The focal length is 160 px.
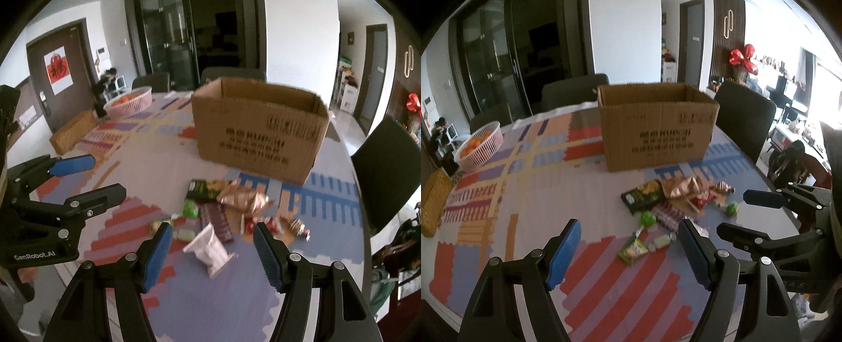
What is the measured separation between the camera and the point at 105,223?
26.8cm

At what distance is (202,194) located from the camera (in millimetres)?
281

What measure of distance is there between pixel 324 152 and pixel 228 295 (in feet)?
1.337

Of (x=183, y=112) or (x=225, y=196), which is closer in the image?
(x=225, y=196)

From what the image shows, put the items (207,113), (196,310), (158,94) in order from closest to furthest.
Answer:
(196,310) < (207,113) < (158,94)

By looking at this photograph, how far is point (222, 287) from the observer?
18.9cm

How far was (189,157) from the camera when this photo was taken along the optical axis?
0.377 m

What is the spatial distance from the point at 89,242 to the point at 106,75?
2384mm

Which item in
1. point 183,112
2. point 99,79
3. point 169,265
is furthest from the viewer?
point 99,79

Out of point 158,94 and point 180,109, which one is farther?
point 158,94

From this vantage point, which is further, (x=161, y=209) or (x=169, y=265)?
(x=161, y=209)

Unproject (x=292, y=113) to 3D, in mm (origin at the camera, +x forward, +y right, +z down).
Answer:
(198, 114, -96)

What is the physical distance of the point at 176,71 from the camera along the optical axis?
5.101 ft

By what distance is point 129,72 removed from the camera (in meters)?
1.589

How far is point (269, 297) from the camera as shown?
0.170 metres

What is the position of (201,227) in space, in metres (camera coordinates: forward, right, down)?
(0.256, -0.019, 0.076)

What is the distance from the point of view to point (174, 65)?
1503mm

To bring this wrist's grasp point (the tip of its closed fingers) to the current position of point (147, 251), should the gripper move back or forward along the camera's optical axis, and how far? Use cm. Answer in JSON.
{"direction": "back", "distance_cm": 5.1}

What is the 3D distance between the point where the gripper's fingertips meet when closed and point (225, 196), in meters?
0.128

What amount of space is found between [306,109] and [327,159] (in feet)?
0.462

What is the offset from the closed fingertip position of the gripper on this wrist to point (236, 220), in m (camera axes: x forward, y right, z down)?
(0.129, 0.037, 0.029)

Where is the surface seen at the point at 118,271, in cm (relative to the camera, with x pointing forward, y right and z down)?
(6.0, -4.6, 4.4)

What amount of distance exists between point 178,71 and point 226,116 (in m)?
1.793

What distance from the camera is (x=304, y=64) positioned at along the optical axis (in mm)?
895

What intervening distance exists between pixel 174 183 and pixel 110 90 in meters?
2.311

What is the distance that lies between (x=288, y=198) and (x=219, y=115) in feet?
0.642

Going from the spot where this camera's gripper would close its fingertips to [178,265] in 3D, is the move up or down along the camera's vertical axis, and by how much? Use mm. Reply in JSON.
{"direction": "down", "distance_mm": 89}
